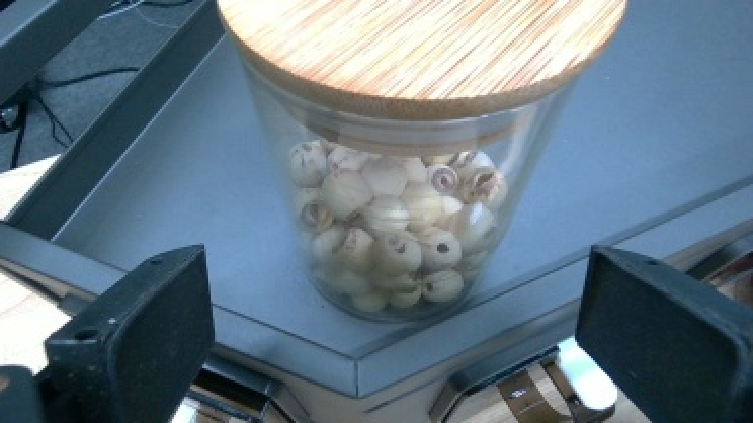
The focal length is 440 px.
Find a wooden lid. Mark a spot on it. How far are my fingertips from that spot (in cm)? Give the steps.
Where the fingertips would meet: at (387, 272), depth ≈ 11.4 cm
Wooden lid: at (399, 59), depth ≈ 6.4 cm
Ahead = object depth - fingertip depth = 6.4 - 11.4 = -5.0 cm
Right of the fingertips ≈ -0.2 cm
Down from the fingertips ≈ -3.4 cm
Total distance = √(ahead² + right² + down²) = √((-5.0)² + (-0.2)² + (-3.4)²) = 6.0 cm
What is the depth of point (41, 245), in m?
0.13
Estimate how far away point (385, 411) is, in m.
0.14
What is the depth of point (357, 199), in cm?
8.6
